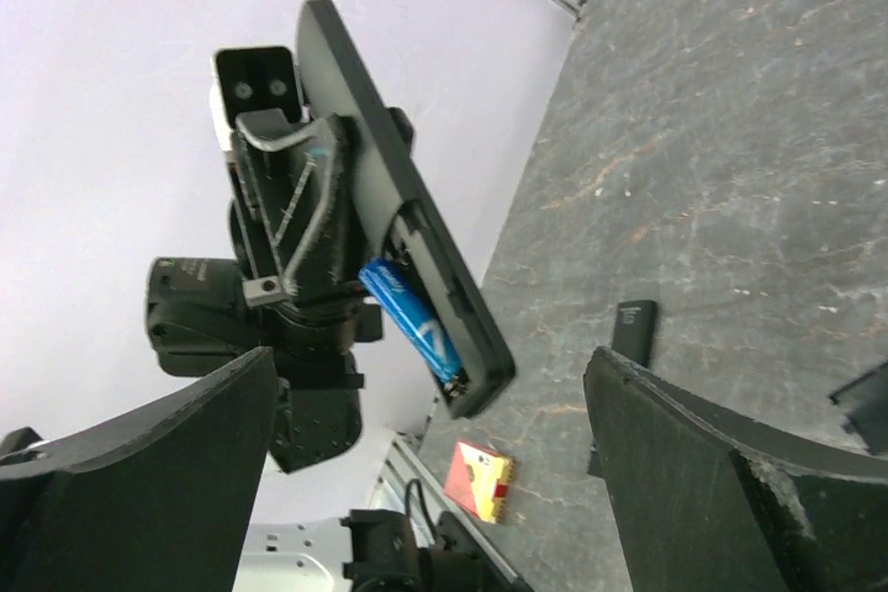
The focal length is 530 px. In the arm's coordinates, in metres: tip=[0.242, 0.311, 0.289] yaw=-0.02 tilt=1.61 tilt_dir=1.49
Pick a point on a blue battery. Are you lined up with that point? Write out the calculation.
Blue battery: at (405, 307)
Where the gripper would land if lowered vertically: (471, 372)
Gap right in the image ~ -0.010 m
Gap up in the image ~ 0.025 m
Image right, in the arm's axes = (cos(yaw), sin(yaw)) = (cos(-0.02), sin(-0.02)) = (1.000, -0.020)
Image up, in the arm's axes = (-sin(yaw), cos(yaw)) = (0.020, 1.000)
Move = gap right * image right + gap up * image up = -0.010 * (1.000, -0.020) + 0.025 * (0.020, 1.000) = (-0.009, 0.025) m
Goal = tip + move = (0.242, 0.311) + (-0.009, 0.025) = (0.233, 0.336) m
Distance to move = sqrt((-0.009)**2 + 0.025**2) = 0.027 m
Lined up (within 0.02 m)? 0.027 >= 0.02, so no
